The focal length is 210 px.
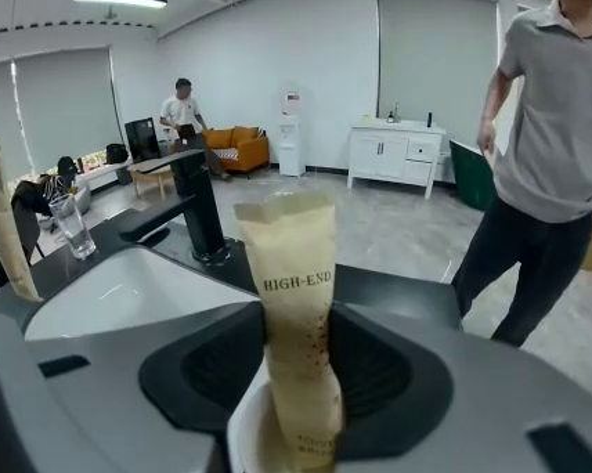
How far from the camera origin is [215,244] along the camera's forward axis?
13.79 inches

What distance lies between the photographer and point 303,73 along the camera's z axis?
227.2 cm

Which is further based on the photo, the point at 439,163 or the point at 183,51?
the point at 183,51

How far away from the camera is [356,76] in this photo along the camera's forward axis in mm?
2078

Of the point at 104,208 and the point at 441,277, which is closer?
the point at 441,277

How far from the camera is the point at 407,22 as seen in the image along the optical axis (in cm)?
149.9

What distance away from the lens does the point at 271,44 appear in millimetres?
2168

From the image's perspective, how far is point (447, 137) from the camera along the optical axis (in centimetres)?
208.2

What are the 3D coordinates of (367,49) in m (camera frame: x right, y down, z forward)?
(0.875, -2.230, 1.838)

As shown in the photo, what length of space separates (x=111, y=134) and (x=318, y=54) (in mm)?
3872

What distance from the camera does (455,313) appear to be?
0.765 feet

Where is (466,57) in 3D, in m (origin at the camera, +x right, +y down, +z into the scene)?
(2.025, -1.997, 1.455)

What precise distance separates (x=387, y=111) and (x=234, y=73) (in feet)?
7.81

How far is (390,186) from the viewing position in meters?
2.42

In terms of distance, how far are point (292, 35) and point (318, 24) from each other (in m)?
0.39

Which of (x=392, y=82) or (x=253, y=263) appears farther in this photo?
(x=392, y=82)

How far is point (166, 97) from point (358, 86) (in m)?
3.76

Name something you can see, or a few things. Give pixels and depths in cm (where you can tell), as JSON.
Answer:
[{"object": "cup", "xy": [259, 462]}, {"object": "tan packet", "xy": [299, 338], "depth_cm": 10.4}]
